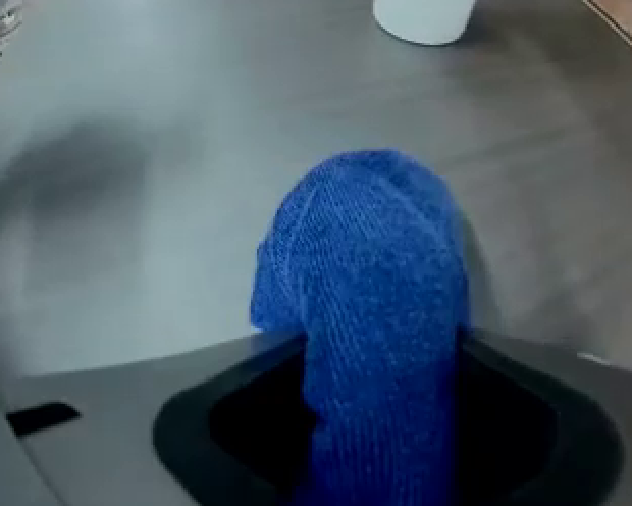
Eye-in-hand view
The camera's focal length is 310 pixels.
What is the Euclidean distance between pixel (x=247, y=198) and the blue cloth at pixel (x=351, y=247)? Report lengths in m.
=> ~0.101 metres
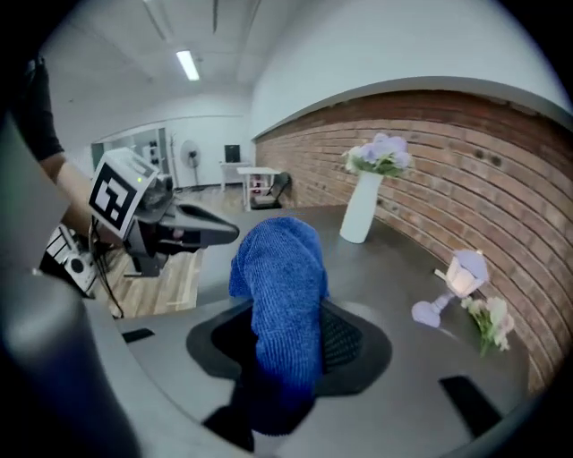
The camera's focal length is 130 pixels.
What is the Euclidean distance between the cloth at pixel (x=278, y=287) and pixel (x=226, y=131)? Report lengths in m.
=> ~4.536 metres
